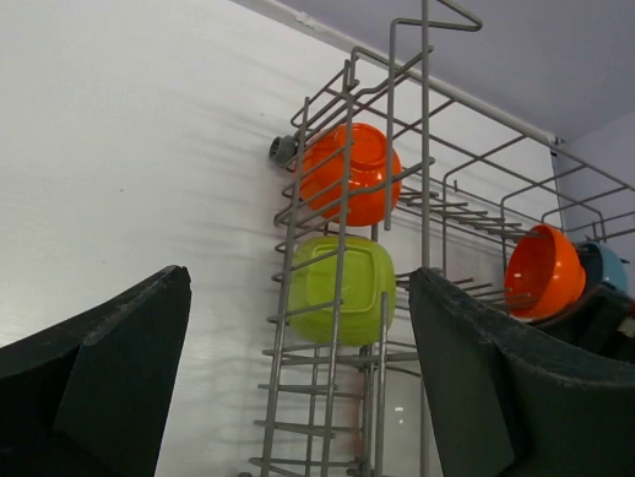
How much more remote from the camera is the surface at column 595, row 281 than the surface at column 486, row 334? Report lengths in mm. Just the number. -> 455
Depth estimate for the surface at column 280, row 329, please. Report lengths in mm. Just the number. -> 428
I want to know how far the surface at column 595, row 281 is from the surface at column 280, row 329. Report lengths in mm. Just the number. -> 372
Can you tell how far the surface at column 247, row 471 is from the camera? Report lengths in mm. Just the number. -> 422
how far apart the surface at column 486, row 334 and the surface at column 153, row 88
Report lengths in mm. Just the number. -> 455
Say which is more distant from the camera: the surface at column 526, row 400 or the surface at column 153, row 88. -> surface at column 153, row 88
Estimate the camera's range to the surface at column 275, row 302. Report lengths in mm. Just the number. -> 479
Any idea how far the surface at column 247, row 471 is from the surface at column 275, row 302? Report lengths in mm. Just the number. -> 152
